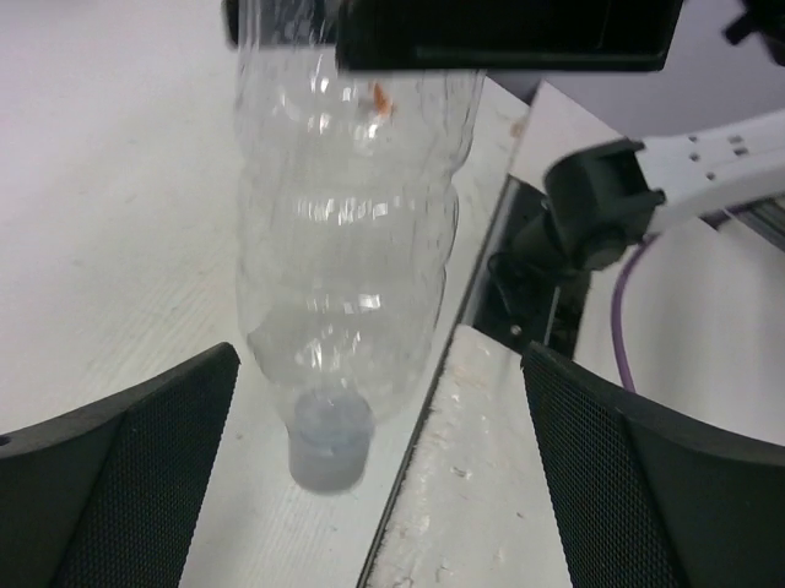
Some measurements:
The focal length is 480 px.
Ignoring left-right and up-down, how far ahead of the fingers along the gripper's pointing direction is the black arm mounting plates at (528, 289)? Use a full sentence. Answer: The approach depth from the fingertips to the black arm mounting plates at (528, 289) is about 23.3 cm.
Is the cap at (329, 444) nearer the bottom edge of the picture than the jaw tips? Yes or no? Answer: Yes.
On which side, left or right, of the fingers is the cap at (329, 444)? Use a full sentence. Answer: Horizontally, the cap at (329, 444) is offset from the gripper to the left.
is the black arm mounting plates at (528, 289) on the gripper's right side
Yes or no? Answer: Yes
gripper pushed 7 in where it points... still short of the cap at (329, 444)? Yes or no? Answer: No
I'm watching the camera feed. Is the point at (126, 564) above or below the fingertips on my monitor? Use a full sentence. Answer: In the picture, the point at (126, 564) is below the fingertips.
